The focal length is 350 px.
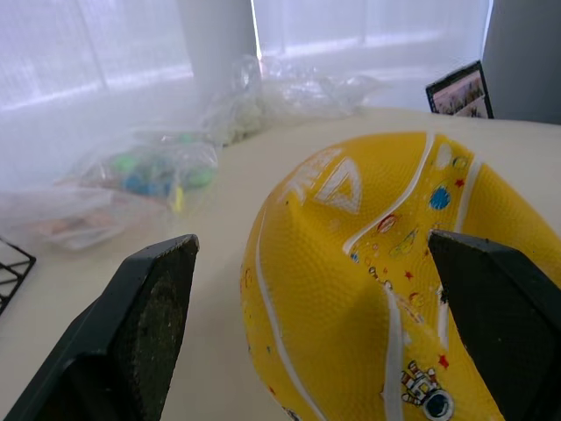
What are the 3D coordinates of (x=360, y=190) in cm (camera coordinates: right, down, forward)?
(3.5, -0.9, 15.1)

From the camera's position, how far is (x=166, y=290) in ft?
0.25

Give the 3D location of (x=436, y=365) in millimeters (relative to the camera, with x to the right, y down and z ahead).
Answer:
(47, 46, 102)

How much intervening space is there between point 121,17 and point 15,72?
20.6 cm

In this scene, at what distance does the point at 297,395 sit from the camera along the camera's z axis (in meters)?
0.12

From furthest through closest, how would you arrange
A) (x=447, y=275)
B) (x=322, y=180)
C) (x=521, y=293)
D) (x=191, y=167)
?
(x=191, y=167), (x=322, y=180), (x=447, y=275), (x=521, y=293)

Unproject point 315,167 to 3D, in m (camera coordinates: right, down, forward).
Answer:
(0.015, -0.018, 0.151)

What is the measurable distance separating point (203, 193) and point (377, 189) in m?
0.33

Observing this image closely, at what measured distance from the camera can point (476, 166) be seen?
0.614 feet

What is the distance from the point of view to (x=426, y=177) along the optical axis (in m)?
0.18

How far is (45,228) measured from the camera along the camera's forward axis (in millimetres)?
369

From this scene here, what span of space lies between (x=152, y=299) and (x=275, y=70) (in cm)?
69.2

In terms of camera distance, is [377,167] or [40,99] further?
[40,99]

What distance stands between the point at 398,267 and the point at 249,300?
0.253 feet

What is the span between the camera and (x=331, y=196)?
0.14 meters

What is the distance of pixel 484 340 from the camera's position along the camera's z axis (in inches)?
3.02

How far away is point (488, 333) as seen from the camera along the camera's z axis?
75mm

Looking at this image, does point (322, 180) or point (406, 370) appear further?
point (322, 180)

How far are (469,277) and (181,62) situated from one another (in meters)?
0.78

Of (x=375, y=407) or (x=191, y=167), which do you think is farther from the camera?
(x=191, y=167)

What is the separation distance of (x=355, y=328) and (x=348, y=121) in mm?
574

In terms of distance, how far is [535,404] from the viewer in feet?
0.20

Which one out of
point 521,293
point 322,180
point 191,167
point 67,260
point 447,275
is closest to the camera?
point 521,293
